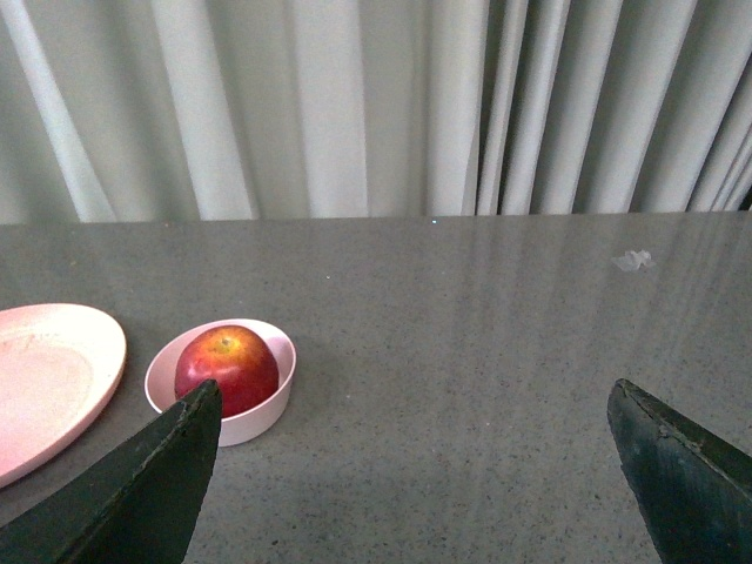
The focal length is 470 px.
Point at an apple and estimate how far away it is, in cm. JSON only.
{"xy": [230, 355], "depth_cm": 34.9}
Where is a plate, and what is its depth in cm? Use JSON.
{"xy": [61, 349], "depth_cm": 45.8}
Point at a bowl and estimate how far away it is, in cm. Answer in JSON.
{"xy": [241, 428], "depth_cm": 35.3}
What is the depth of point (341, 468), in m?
0.349
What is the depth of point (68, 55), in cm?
57.8
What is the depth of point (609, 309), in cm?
51.7
